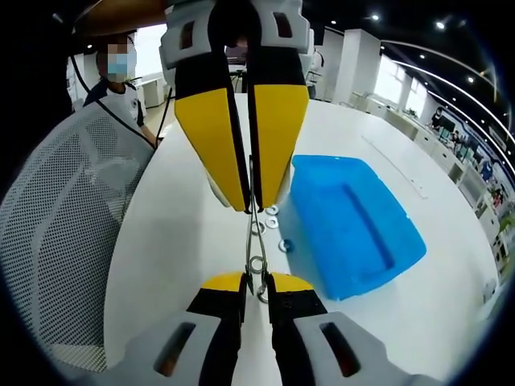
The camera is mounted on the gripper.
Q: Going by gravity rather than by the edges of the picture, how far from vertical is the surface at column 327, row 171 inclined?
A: ~5 degrees
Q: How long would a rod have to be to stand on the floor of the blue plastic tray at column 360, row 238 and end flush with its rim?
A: ~5 centimetres
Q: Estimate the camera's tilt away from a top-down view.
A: ~47 degrees
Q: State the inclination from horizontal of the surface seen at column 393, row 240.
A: ~84 degrees
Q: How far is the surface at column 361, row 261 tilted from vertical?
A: ~89 degrees
